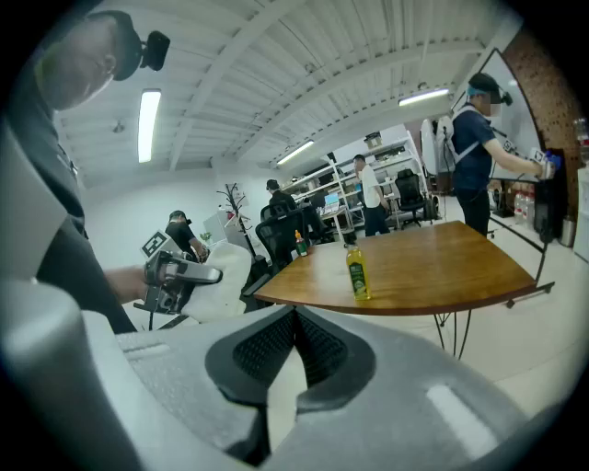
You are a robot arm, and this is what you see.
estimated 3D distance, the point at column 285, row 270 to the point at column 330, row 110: 3.52 m.
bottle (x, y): column 358, row 271
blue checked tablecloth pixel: Blue checked tablecloth not visible.
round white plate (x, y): Round white plate not visible.
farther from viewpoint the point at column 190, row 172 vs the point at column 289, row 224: The point at column 190, row 172.
